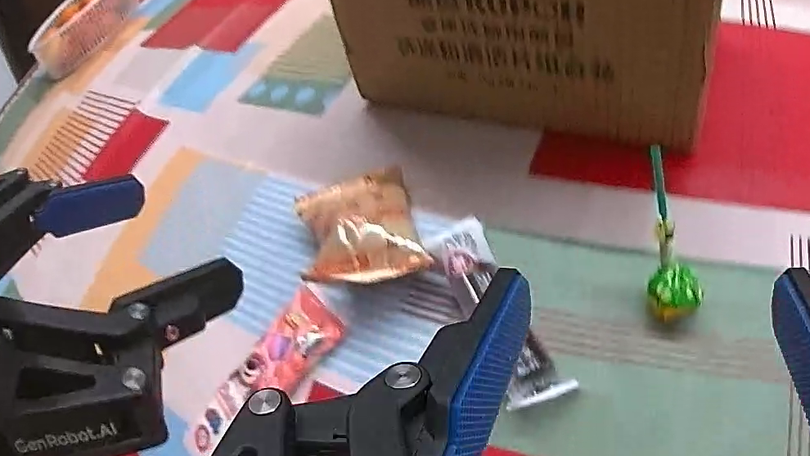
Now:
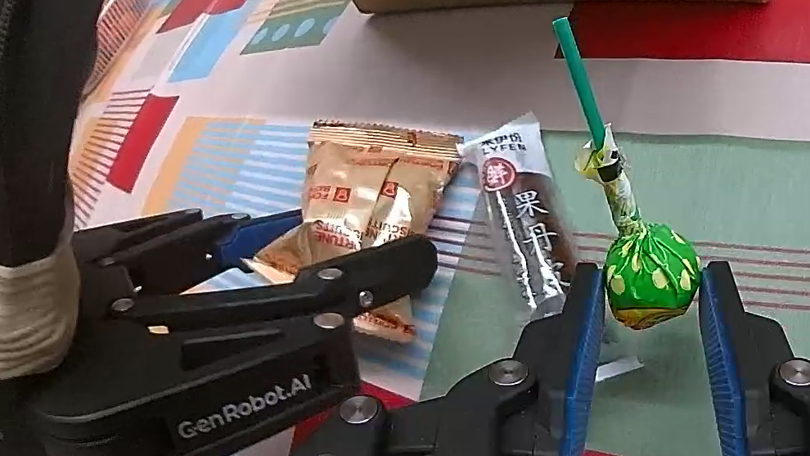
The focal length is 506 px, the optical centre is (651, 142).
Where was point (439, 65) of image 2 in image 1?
[432, 161]
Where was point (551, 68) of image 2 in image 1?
[523, 180]
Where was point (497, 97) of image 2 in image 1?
[477, 197]
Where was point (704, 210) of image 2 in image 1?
[632, 301]
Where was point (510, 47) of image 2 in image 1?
[492, 158]
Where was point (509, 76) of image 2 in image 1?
[490, 182]
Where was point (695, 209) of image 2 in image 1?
[625, 299]
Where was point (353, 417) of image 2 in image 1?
on the gripper
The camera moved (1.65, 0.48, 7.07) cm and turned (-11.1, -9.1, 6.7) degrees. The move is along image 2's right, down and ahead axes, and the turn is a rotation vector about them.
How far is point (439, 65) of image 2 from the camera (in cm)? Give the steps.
In image 1: (432, 161)
Lens distortion: too large to triangulate
Depth ≈ 22.6 cm
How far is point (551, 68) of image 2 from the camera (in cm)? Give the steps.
In image 1: (523, 180)
Lens distortion: small
Without the rotation = (523, 180) rotated by (11.1, 9.1, -6.7) degrees = (605, 92)
Shift in x = 605 − 551 = 54 px
Pixels from centre = 605 − 651 = -46 px
Depth = (focal length × move right − pixels from centre × move ahead) / shift = (506 × 1.65 − (-46) × 7.07) / 54 = (834.9 − (-325.22)) / 54 = 1160.12 / 54 = 21.5 cm
